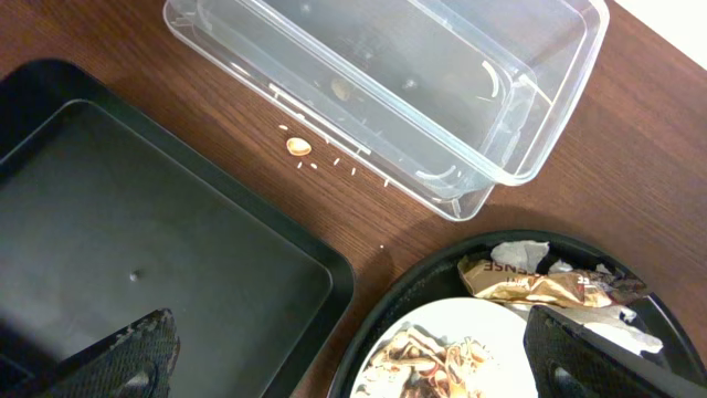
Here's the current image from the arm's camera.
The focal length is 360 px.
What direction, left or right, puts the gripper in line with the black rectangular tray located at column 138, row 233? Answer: left
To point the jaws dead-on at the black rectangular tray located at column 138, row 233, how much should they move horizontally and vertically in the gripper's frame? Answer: 16.1 centimeters left; 6.8 centimeters down
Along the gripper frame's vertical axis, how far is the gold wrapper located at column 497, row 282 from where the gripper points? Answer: 11.7 centimeters down
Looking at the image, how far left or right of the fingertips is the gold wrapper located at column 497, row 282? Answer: 11.7 centimeters right
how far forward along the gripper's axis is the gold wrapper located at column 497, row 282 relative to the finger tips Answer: 16.2 centimeters
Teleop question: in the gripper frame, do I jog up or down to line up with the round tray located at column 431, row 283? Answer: down
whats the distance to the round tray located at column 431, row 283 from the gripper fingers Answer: 22.7 centimeters
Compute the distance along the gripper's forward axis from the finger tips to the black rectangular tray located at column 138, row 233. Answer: 15.7 centimeters
